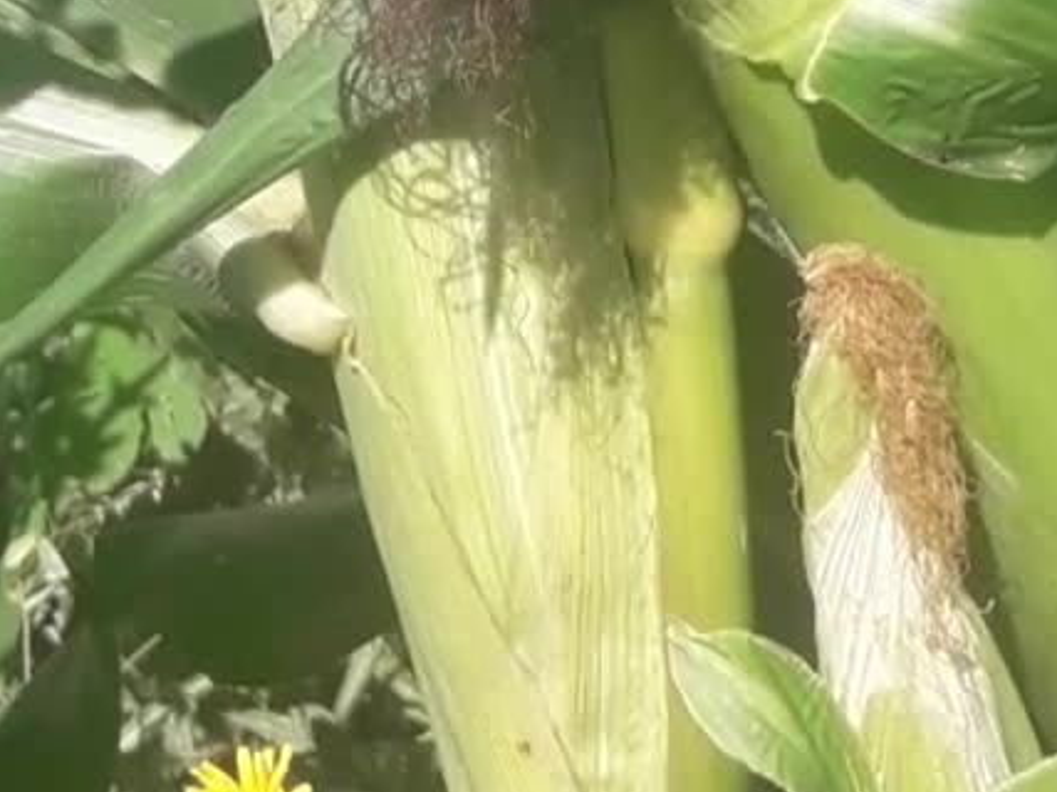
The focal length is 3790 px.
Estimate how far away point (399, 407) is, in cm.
69.0
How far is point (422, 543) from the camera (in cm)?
69.0
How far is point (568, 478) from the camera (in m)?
0.68
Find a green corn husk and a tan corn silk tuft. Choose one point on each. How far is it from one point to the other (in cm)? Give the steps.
Green corn husk: pixel (894, 553), depth ≈ 65.3 cm
Tan corn silk tuft: pixel (894, 392), depth ≈ 64.9 cm
Difference in the image plane ≈ 2.8 cm
Depth difference = 65.3 - 64.9 = 0.4 cm
Distance = sqrt(difference in the image plane^2 + depth difference^2) = sqrt(2.8^2 + 0.4^2) = 2.8 cm
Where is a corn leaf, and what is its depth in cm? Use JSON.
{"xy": [147, 226], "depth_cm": 63.3}
